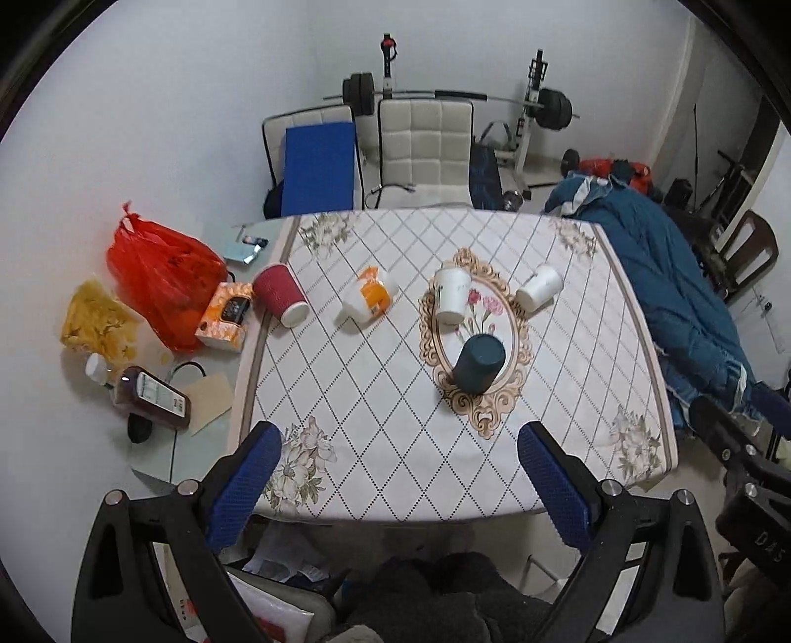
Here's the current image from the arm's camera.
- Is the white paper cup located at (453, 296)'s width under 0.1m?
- yes
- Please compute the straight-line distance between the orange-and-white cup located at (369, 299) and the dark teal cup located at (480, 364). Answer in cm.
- 22.0cm
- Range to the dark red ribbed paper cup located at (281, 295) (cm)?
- 52.6cm
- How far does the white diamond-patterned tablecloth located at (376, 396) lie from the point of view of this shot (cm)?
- 49.7cm
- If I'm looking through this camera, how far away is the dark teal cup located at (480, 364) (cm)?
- 41.2cm
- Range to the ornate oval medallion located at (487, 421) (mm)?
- 469mm
